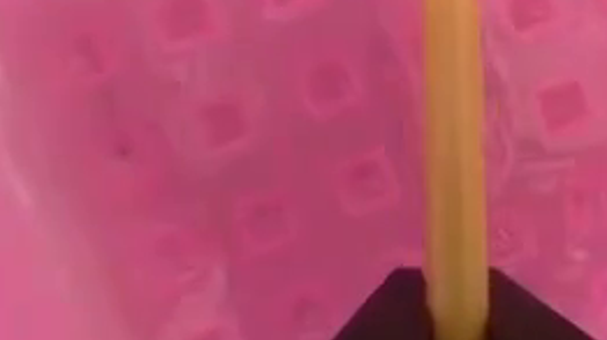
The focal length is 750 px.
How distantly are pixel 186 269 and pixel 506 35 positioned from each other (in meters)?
0.063

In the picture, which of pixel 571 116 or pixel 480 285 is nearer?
pixel 480 285

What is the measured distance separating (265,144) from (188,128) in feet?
0.040

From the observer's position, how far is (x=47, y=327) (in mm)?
124

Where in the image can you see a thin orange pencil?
(450, 26)

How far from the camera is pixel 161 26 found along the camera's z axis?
11.8cm

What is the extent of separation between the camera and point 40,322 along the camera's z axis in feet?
0.407

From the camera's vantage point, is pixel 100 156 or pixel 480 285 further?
pixel 100 156

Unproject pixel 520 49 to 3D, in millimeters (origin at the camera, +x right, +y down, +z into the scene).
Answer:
(33, -18, 113)

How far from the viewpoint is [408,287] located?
3.80 inches

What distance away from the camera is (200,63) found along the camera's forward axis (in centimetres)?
11.9

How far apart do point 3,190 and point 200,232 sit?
31mm

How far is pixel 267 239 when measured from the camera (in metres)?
0.123

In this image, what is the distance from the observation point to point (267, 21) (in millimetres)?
118

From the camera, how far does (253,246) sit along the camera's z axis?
4.84 inches

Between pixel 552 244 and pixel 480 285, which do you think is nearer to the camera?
pixel 480 285

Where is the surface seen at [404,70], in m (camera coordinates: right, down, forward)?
(0.016, -0.016, 0.119)
